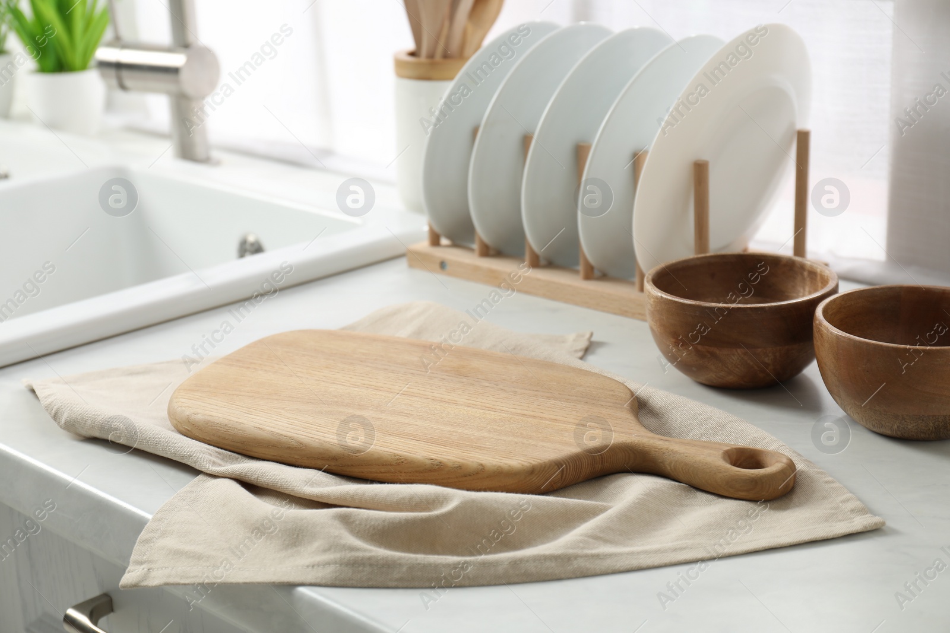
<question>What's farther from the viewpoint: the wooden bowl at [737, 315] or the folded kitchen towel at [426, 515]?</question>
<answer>The wooden bowl</answer>
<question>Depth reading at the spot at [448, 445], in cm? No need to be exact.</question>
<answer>94 centimeters</answer>
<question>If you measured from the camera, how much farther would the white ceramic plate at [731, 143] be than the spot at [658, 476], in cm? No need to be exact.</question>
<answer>24 centimeters</answer>
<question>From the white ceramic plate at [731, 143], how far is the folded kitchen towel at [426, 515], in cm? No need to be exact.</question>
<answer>47 centimeters</answer>
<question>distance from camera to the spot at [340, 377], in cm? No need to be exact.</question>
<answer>104 centimeters</answer>
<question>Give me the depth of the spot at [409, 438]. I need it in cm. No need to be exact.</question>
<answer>95 centimeters</answer>
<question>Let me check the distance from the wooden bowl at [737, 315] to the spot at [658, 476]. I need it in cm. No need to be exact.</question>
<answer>13 centimeters</answer>
